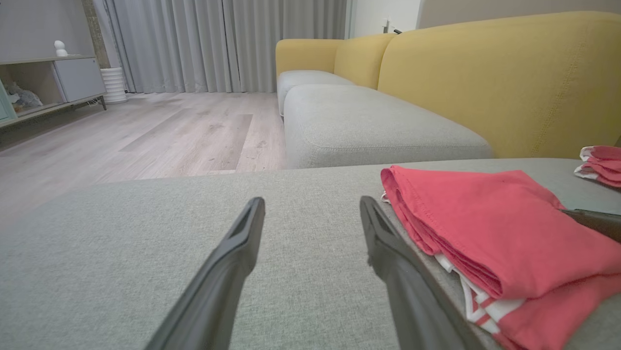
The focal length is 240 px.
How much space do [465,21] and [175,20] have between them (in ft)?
10.532

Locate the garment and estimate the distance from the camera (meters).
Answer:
(487, 218), 0.199 meters

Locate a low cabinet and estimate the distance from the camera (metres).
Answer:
(47,76), 1.731 metres

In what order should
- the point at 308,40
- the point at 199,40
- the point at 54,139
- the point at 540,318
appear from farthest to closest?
the point at 199,40
the point at 308,40
the point at 54,139
the point at 540,318

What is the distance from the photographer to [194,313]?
54 mm

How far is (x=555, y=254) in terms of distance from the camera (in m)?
0.168

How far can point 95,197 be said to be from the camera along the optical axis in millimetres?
305

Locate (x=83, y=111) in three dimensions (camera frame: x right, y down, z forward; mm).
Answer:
(-2235, -633, 2279)

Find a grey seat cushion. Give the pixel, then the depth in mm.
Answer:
[364, 125], 667 mm

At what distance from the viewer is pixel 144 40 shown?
2985 mm

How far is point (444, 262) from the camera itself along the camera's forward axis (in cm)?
18.8

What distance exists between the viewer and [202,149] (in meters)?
1.419

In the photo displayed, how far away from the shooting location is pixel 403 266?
0.227 feet

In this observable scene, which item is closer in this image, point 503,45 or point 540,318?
point 540,318

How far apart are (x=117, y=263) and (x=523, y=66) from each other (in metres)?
0.922

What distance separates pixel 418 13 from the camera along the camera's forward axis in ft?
5.252

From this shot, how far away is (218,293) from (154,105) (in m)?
3.044

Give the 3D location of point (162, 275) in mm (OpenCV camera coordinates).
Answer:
(-118, 80, 183)

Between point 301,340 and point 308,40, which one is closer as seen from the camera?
point 301,340

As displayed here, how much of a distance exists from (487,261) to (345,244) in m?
0.106
